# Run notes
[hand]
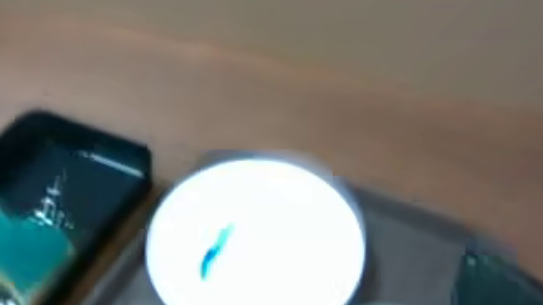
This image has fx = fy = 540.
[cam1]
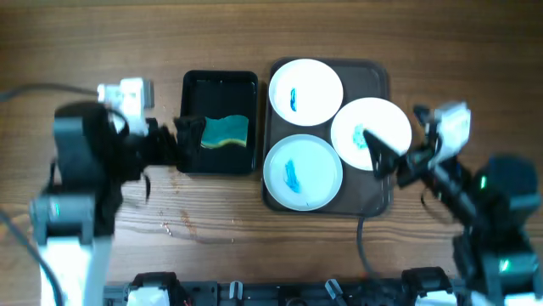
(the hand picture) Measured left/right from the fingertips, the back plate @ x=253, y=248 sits 5.0cm to the right.
